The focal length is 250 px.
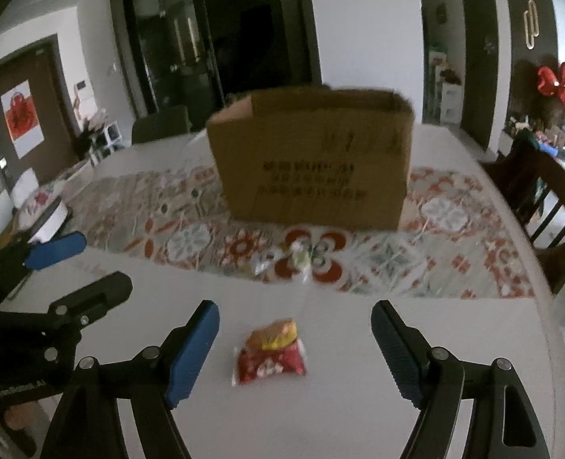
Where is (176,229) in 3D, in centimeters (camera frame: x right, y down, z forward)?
(-16.9, -0.1, 36.7)

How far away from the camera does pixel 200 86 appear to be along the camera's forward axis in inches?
59.80

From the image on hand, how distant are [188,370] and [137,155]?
0.946 metres

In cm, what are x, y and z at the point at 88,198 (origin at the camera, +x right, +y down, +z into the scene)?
(-61.0, -10.0, 59.0)

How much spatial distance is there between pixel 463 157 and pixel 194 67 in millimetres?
1770

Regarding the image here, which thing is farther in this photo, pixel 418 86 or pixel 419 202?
pixel 418 86

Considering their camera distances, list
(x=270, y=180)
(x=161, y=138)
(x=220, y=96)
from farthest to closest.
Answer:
(x=220, y=96), (x=161, y=138), (x=270, y=180)

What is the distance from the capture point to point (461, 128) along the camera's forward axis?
8.262 ft

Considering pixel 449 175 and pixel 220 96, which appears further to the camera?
pixel 220 96

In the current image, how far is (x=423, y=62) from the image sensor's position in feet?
3.146

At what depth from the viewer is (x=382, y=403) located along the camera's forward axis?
0.480 feet

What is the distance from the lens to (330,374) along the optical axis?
17.5 cm

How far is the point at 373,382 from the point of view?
0.162 m

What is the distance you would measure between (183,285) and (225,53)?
1695 millimetres

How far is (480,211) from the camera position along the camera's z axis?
0.936 ft

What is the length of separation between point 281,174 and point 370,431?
0.268 metres

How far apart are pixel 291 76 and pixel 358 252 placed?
4.976 feet

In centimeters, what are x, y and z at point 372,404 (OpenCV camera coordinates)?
(6.9, 13.7, 14.8)

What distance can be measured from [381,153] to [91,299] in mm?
259

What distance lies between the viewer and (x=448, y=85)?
2.291 meters

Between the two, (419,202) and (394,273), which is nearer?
(394,273)

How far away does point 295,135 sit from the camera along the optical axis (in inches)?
9.32

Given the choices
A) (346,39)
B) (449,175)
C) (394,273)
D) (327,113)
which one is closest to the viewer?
(327,113)
